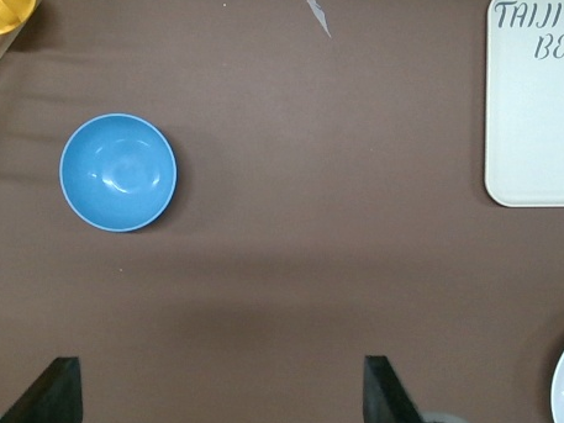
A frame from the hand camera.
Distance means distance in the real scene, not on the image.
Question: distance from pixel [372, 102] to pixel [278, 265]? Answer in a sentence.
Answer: They're about 23.0 centimetres apart.

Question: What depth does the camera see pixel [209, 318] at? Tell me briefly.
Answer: Depth: 60.2 centimetres.

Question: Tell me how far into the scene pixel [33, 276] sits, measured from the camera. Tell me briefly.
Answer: 59.1 centimetres.

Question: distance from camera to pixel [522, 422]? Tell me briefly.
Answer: Depth: 62.5 centimetres.

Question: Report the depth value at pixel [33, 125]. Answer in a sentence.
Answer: Its depth is about 57.2 centimetres.

